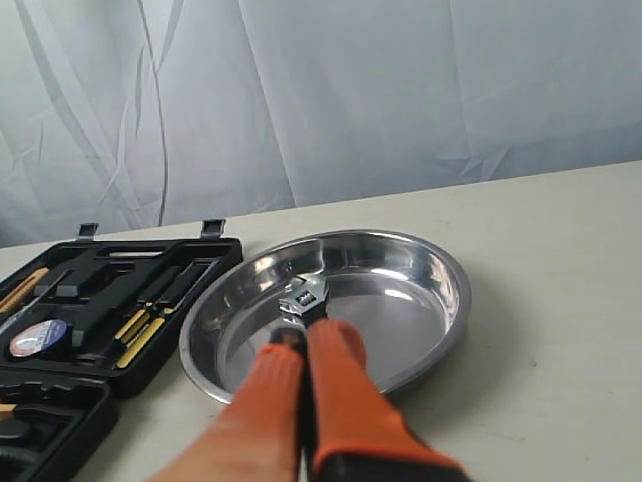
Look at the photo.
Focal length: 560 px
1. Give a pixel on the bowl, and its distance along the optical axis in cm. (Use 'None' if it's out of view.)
<403, 296>, 51.4 cm
